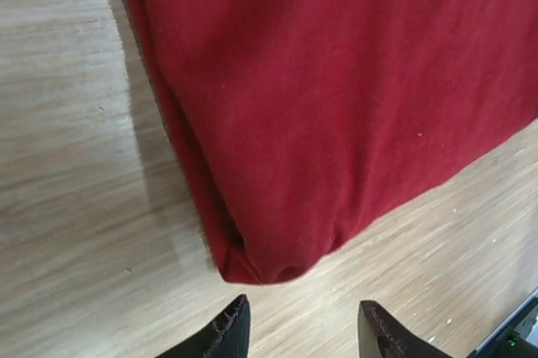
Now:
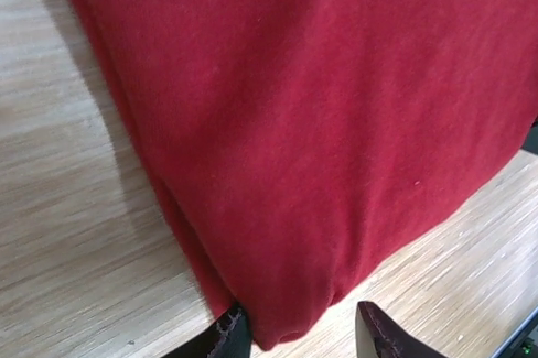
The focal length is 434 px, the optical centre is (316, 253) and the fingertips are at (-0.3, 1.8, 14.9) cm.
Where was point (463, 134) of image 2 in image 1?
[466, 94]
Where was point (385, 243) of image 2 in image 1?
[386, 194]
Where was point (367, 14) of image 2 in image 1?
out of view
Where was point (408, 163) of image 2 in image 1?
[412, 113]
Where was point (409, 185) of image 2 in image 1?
[412, 136]
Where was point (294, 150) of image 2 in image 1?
[304, 79]
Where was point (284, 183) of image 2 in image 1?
[293, 111]
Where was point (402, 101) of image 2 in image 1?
[409, 48]
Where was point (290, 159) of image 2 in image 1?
[299, 87]
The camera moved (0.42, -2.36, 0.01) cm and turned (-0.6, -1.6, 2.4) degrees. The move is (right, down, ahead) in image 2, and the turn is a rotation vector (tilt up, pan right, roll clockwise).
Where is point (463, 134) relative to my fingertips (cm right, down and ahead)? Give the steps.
Match in image 1: (466, 94)
Lens distortion: small
Corrected for the turn = (466, 94) rotated by (0.6, 1.6, -2.4) degrees = (473, 81)
Disparity in y = 81 − 134 = -53 px
Pixels from centre = 81 − 253 = -172 px
Depth = (focal length × move down − pixels from centre × move ahead) / disparity = (434 × (-2.36) − (-172) × 0.01) / (-53) = (-1024.24 − (-1.72)) / (-53) = -1022.52 / (-53) = 19.3 cm
Right of the camera = (x − centre x) × depth / focal length = (463 − 316) × 19.3 / 434 = 6.5 cm
Down from the camera = (y − centre y) × depth / focal length = (134 − 253) × 19.3 / 434 = -5.3 cm
Offset = (right, down, depth) − fingertips = (6.5, -5.3, 19.3) − (-0.3, 1.8, 14.9) = (6.8, -7.1, 4.4) cm
Would the fingertips close on that exact spot? no
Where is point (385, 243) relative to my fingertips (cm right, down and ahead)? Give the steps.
Match in image 1: (386, 194)
Lens distortion: small
Corrected for the turn = (386, 194) rotated by (0.6, 1.6, -2.4) degrees = (396, 186)
Disparity in y = 186 − 243 = -57 px
Pixels from centre = 186 − 253 = -67 px
Depth = (focal length × move down − pixels from centre × move ahead) / disparity = (434 × (-2.36) − (-67) × 0.01) / (-57) = (-1024.24 − (-0.67)) / (-57) = -1023.57 / (-57) = 18.0 cm
Right of the camera = (x − centre x) × depth / focal length = (385 − 316) × 18.0 / 434 = 2.9 cm
Down from the camera = (y − centre y) × depth / focal length = (243 − 253) × 18.0 / 434 = -0.4 cm
Offset = (right, down, depth) − fingertips = (2.9, -0.4, 18.0) − (-0.3, 1.8, 14.9) = (3.2, -2.2, 3.1) cm
Would the fingertips close on that exact spot? no
